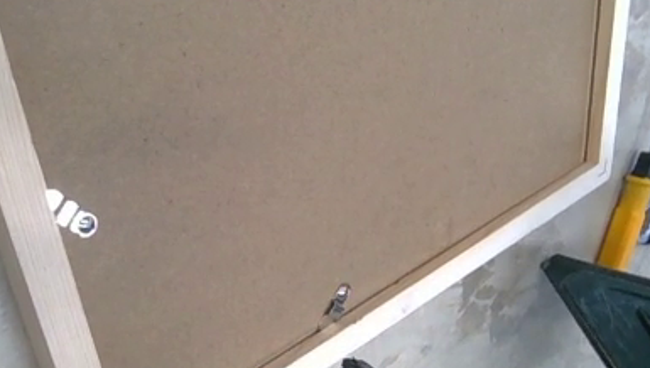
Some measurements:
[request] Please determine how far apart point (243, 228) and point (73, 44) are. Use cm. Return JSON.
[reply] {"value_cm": 9.4}
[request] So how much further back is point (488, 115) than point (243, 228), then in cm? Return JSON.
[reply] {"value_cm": 9.0}
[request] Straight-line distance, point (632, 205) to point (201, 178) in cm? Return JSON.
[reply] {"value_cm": 34.6}
